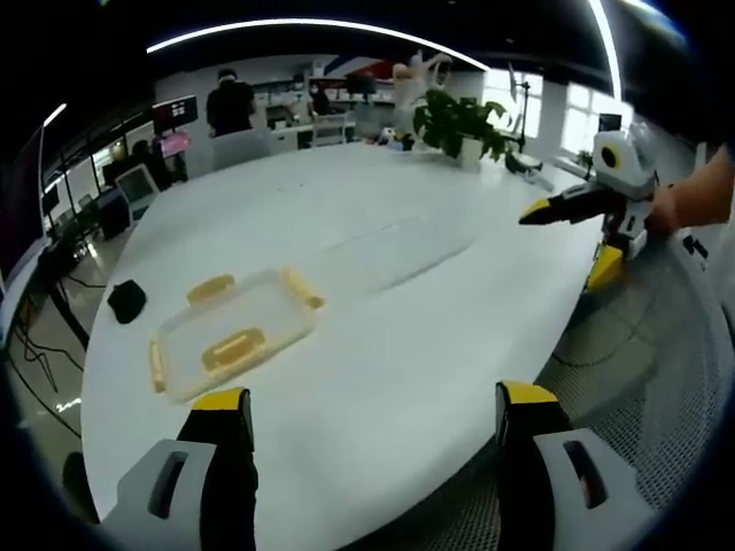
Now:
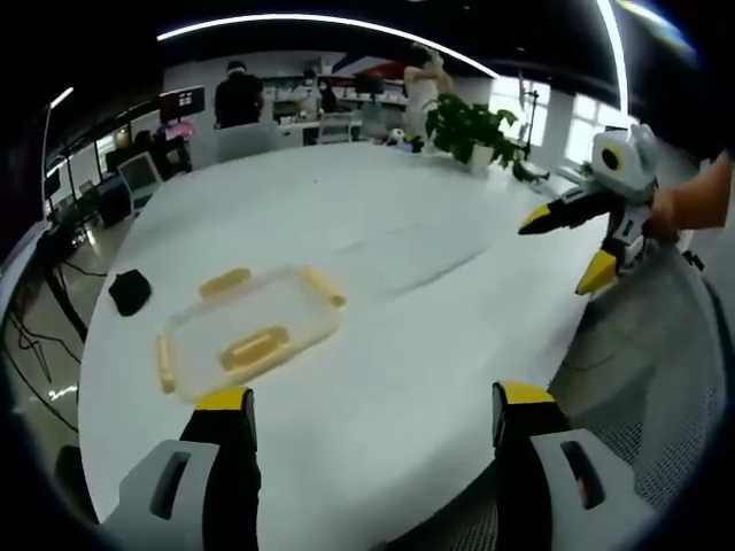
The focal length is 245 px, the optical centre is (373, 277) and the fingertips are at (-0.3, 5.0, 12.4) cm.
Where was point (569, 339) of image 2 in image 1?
[561, 331]
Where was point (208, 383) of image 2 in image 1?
[195, 383]
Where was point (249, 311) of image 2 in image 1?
[233, 315]
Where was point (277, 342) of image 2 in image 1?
[253, 343]
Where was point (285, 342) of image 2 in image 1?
[261, 343]
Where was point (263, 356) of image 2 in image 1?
[242, 356]
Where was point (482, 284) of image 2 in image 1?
[469, 278]
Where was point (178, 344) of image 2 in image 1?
[169, 348]
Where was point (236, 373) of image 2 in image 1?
[218, 373]
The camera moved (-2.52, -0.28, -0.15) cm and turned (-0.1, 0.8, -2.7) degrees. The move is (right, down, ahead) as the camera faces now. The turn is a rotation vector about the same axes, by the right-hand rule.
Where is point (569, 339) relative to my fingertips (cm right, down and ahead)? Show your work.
In image 1: (561, 331)
Lens distortion: too large to triangulate
Depth by eye ≈ 21.4 cm
Right of the camera ≈ 23.2 cm
Down from the camera ≈ 7.4 cm
Offset = (right, down, depth) - fingertips = (23.2, 7.4, 21.4) - (-0.3, 5.0, 12.4) = (23.5, 2.4, 9.0) cm
Between the fingers? no
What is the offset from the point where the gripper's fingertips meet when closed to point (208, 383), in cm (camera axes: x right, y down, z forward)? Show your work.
In image 1: (195, 383)
Lens distortion: too large to triangulate
Depth by eye ≈ 15.8 cm
Right of the camera ≈ -14.1 cm
Down from the camera ≈ 9.1 cm
Offset = (right, down, depth) - fingertips = (-14.1, 9.1, 15.8) - (-0.3, 5.0, 12.4) = (-13.8, 4.1, 3.4) cm
Between the fingers? no
